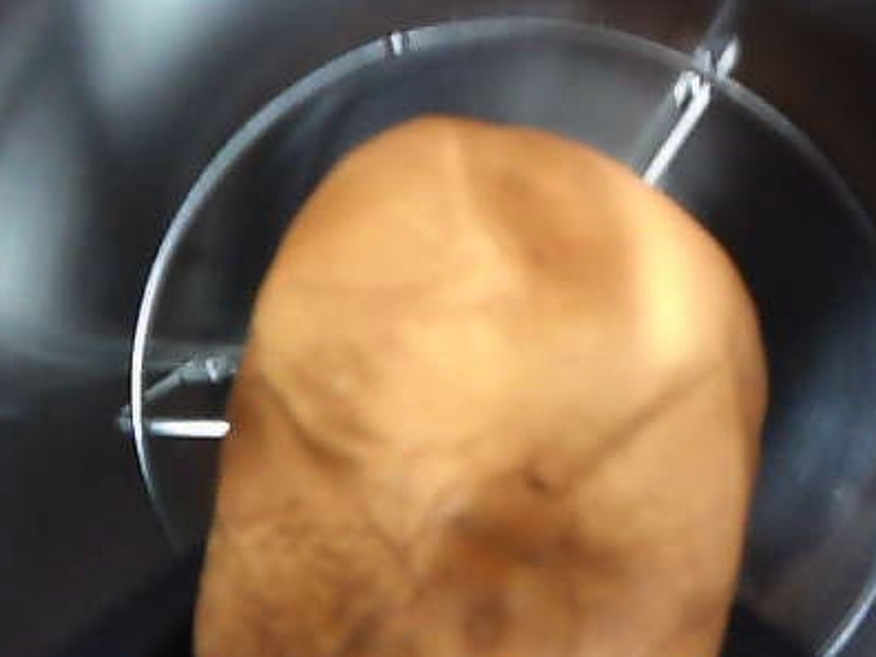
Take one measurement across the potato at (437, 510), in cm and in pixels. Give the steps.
True size ≈ 4.8 cm
Endpoints: (219, 476), (739, 557)
Size in pixels = √((739 − 219)² + (557 − 476)²) = 526 px
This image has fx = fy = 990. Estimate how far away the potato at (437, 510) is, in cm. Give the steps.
Depth = focal length × true size / size in pixels = 990 × 4.8 / 526 = 9.0 cm
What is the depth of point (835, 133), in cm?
16.0
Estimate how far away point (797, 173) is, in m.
0.17
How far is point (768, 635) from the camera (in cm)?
9.4
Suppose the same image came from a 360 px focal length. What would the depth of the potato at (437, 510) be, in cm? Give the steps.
Depth = focal length × true size / size in pixels = 360 × 4.8 / 526 = 3.3 cm
